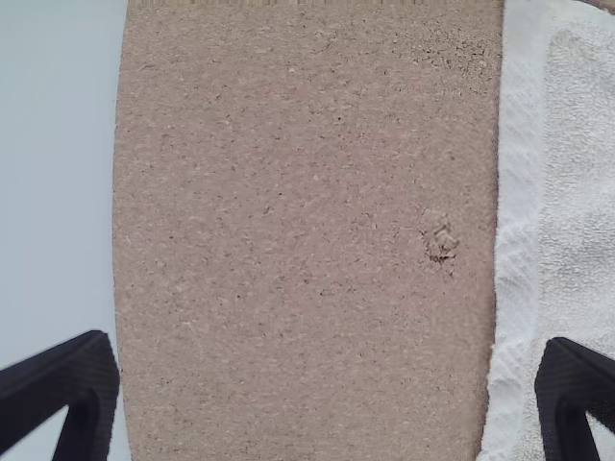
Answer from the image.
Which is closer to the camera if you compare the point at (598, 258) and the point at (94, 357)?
the point at (94, 357)
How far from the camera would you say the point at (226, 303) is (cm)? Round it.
~19 cm
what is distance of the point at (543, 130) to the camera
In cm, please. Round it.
~18 cm
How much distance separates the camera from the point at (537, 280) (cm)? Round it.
~19 cm
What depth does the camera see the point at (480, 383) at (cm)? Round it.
~20 cm
